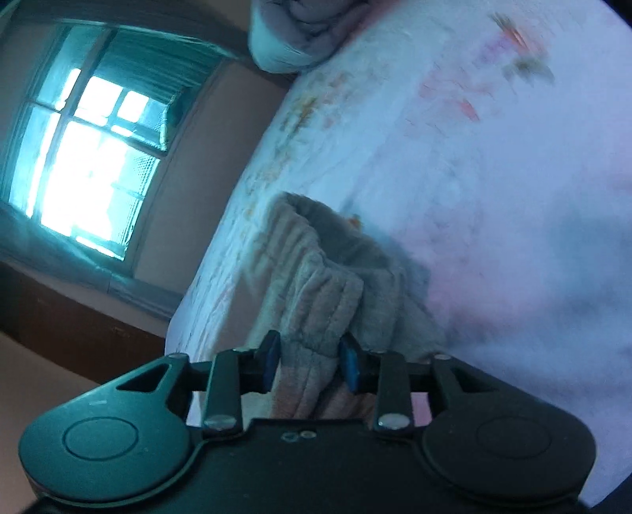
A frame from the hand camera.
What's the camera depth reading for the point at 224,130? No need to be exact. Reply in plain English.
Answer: The depth is 156 cm.
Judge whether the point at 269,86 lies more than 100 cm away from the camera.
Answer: Yes
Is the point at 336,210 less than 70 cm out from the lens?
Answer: Yes
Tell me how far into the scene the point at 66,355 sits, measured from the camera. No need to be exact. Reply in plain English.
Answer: I'd estimate 182 cm.
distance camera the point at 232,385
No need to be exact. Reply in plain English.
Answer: 7 cm, roughly.
